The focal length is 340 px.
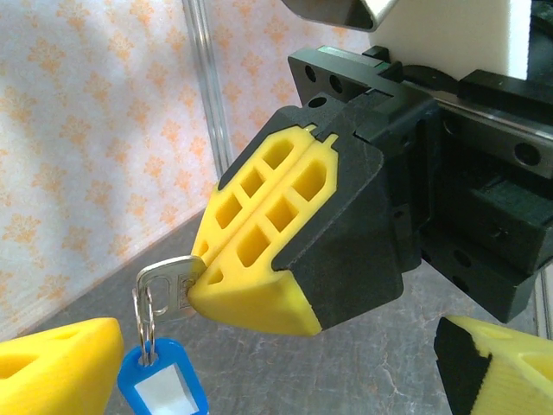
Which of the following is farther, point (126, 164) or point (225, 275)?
point (126, 164)

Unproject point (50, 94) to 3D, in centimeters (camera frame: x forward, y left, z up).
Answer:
(56.7, 37.4, 19.1)

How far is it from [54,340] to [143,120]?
72.0 cm

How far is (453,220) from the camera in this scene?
0.340 feet

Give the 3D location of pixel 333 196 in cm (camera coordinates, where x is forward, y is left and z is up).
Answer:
(8.4, -1.5, 0.3)

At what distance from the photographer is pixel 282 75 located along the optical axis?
0.750 metres

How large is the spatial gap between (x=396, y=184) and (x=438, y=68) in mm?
38

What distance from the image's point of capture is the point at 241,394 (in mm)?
429

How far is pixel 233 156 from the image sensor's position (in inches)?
36.57

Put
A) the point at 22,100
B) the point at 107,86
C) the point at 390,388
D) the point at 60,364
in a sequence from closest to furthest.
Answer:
the point at 60,364 < the point at 390,388 < the point at 22,100 < the point at 107,86

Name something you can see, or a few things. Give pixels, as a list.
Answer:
- keyring [144,316]

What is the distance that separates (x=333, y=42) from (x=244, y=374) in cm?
60.6

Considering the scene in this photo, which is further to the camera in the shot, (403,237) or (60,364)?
(403,237)

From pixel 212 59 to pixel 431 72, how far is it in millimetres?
803

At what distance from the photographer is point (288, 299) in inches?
3.55

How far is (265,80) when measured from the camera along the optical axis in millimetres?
776

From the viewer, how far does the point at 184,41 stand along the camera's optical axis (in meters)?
0.778

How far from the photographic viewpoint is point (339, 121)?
0.310 ft
